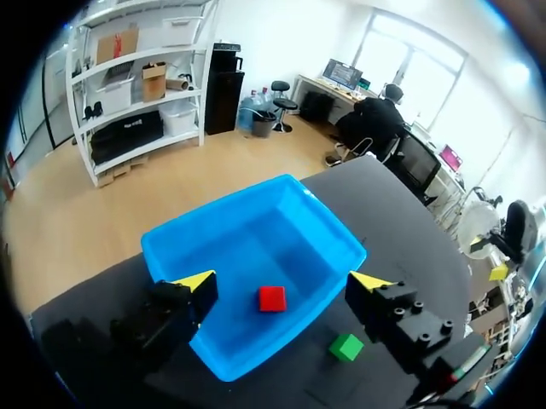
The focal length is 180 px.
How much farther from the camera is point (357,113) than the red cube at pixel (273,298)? Roughly 1.30 m farther from the camera.
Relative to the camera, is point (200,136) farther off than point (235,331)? yes
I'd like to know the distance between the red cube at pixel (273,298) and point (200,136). It comes to 1.68 m.
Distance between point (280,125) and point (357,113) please Just about 1.00 m.
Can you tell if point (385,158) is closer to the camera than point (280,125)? yes
